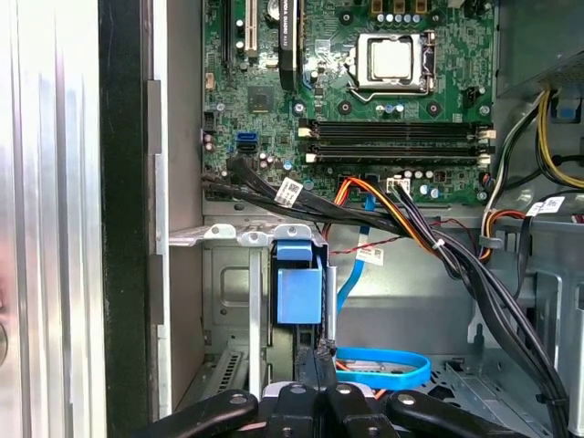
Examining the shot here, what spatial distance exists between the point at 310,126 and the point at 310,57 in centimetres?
6.1

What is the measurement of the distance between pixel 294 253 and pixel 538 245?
18.5 cm

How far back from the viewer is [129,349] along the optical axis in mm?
156

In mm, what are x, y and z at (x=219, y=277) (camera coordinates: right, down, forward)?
(-64, 48, 327)

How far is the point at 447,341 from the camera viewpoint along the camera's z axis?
0.333 m

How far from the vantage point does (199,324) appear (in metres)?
0.309

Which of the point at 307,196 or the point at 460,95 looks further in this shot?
the point at 460,95

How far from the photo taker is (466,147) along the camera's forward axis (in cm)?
29.6

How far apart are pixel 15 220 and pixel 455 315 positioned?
414 mm

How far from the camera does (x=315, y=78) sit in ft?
0.990

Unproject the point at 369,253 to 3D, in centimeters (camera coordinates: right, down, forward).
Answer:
(5.9, 2.2, 27.1)

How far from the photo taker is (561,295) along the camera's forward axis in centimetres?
22.3

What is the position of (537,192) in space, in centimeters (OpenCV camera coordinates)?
(21.8, -2.7, 31.6)

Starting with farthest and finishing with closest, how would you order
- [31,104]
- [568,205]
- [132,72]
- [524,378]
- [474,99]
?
[31,104]
[474,99]
[524,378]
[568,205]
[132,72]

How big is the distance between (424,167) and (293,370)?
204mm

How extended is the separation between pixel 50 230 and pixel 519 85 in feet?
1.379

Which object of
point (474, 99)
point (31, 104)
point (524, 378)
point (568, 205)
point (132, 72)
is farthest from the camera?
point (31, 104)

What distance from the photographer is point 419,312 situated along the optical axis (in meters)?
0.332

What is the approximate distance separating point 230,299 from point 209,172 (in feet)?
0.378

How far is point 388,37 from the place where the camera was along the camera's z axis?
29.8 cm

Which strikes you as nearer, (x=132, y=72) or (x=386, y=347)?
(x=132, y=72)

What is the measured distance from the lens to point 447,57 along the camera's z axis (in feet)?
0.989

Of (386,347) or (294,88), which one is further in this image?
(386,347)
